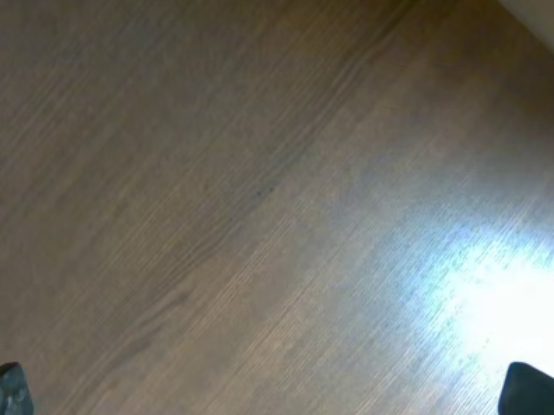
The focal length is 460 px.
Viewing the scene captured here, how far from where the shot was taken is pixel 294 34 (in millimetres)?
392

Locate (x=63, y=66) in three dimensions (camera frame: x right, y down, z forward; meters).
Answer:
(-0.175, -0.115, 0.370)

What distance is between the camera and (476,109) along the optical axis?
412mm

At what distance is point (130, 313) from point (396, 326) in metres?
0.231

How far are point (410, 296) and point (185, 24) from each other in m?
0.305

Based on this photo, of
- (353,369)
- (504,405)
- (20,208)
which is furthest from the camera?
(353,369)

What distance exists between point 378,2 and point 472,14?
87 mm

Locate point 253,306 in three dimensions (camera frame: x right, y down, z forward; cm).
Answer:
(-2.0, 8.6, 38.8)

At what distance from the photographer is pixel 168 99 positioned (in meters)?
0.380

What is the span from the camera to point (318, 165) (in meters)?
0.395

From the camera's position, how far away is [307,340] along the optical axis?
39.4 centimetres

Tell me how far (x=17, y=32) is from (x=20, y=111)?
0.063 metres

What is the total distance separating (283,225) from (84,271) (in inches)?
6.70

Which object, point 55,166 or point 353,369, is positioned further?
point 353,369

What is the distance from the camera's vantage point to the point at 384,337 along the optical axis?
0.402 m

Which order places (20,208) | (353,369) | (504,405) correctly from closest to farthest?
(504,405) < (20,208) < (353,369)

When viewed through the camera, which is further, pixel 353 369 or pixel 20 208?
pixel 353 369

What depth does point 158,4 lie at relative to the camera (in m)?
0.379

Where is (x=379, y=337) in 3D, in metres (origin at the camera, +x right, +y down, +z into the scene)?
(0.091, 0.116, 0.401)

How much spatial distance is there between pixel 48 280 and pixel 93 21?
0.216m

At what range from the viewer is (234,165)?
386mm

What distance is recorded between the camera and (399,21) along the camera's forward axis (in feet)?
1.323
